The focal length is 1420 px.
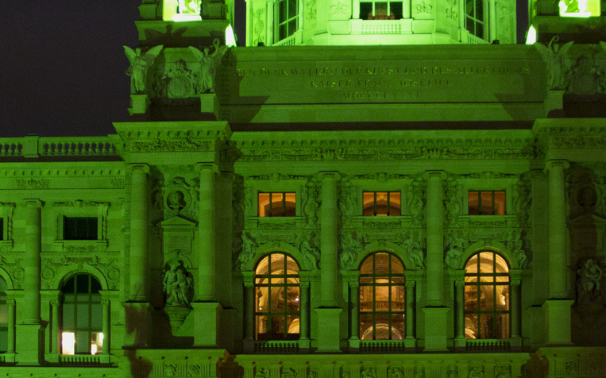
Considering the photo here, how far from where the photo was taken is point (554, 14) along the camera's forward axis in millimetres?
54509

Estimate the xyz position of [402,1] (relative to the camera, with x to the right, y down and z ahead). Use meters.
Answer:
(4.20, -7.92, 59.99)

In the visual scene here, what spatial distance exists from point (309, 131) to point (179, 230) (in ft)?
20.0

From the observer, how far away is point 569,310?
51550mm

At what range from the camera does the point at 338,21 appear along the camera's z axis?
59618 mm

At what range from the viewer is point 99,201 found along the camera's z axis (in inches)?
2223

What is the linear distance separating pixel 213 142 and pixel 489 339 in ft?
42.0

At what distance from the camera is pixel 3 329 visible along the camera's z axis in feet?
187

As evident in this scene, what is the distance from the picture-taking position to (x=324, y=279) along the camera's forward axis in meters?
53.6

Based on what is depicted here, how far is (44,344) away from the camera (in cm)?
5639

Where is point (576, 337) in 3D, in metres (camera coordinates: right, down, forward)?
(10.05, 5.45, 52.22)

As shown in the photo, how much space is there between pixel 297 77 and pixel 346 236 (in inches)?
261

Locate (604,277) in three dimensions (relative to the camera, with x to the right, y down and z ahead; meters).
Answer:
(11.12, 3.27, 52.34)

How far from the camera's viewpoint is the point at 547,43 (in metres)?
54.0

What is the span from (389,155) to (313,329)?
721 centimetres

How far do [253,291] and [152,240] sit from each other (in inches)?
173

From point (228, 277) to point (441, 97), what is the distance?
10.8m

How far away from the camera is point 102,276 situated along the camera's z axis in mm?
56135
